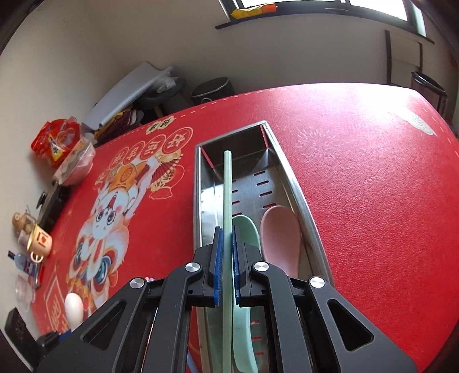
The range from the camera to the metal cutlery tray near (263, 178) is 20.7 cm.
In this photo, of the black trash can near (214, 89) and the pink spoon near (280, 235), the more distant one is the black trash can.
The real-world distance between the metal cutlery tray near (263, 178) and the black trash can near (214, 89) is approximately 83.8 cm.
